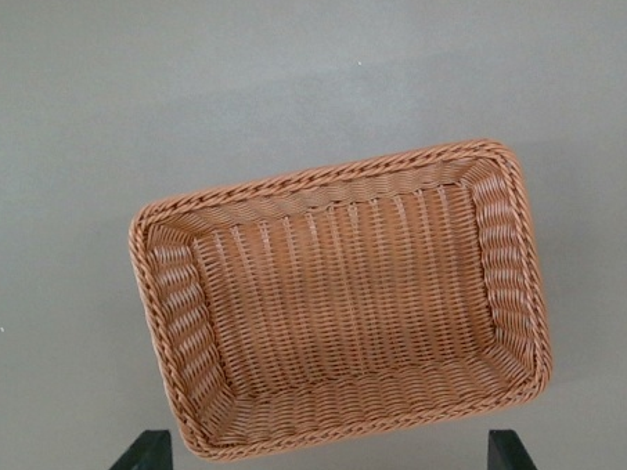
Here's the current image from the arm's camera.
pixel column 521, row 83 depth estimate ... 46.2 cm
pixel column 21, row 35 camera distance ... 48.6 cm
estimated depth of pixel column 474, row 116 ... 46.9 cm
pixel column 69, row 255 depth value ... 51.3 cm
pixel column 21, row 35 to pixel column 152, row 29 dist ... 11.3 cm
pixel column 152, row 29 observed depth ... 47.7 cm
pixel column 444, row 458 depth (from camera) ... 50.8 cm
